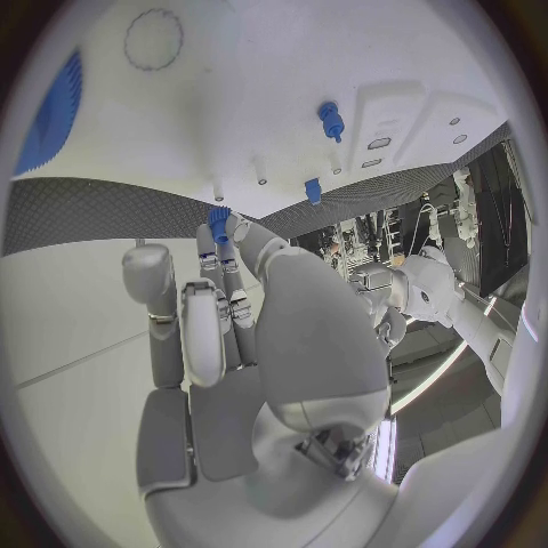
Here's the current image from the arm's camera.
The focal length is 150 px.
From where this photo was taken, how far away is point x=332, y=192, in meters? Approximately 0.255 m
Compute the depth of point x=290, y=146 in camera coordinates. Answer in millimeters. Approximately 117 mm
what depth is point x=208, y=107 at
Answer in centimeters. Approximately 6.3 cm
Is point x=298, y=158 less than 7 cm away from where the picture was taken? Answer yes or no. No
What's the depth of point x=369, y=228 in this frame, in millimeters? Approximately 664 mm
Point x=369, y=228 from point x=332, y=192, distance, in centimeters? Approximately 56.4 cm
